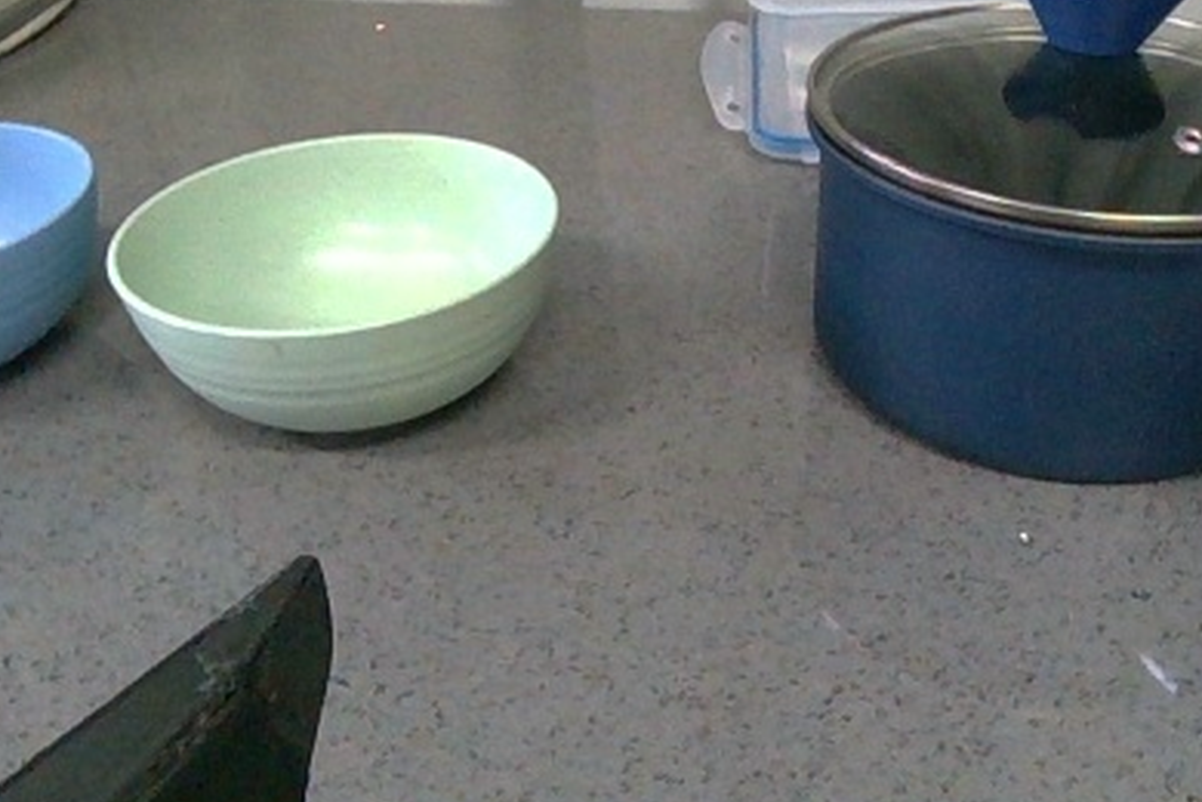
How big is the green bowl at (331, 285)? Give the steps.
Physical span ≈ 12.2 cm
Edge pixels: (112, 282), (543, 282)
Span in the image = 543 − 112 = 431 px
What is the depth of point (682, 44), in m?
0.681
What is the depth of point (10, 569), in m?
0.321
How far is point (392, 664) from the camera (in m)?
0.292
